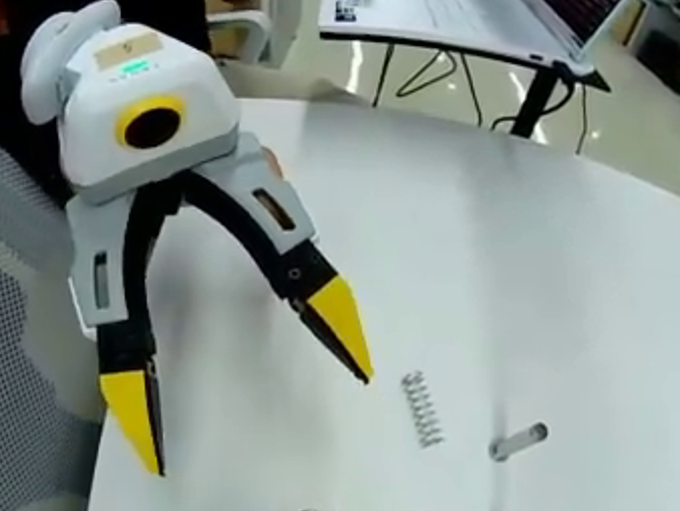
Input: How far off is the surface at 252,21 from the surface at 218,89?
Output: around 87.1 centimeters
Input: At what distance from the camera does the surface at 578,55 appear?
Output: around 32.8 centimeters
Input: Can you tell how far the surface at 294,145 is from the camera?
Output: around 43.1 centimeters
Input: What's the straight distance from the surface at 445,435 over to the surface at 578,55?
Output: around 36.0 centimeters
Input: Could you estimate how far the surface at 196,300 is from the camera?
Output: around 31.1 centimeters
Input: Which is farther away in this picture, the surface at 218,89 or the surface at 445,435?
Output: the surface at 445,435
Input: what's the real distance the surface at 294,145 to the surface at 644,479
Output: around 45.7 centimeters
